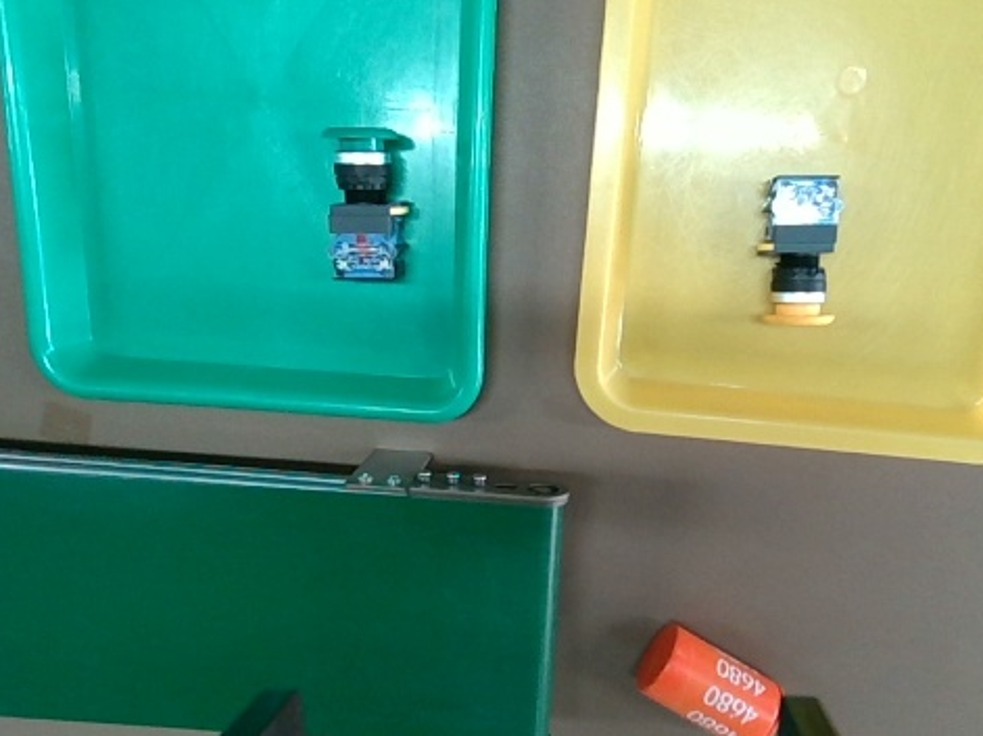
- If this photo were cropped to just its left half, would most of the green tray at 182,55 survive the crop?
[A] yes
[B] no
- A
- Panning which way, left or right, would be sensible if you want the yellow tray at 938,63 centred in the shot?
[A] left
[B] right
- B
